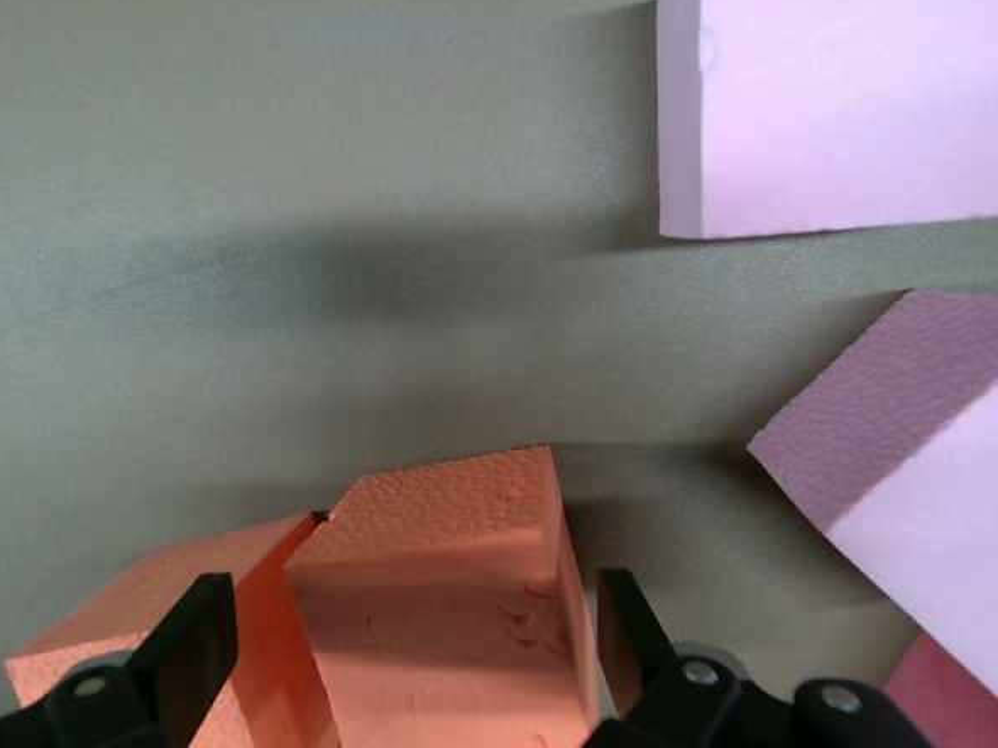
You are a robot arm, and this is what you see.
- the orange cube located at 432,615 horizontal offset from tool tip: 4 mm right
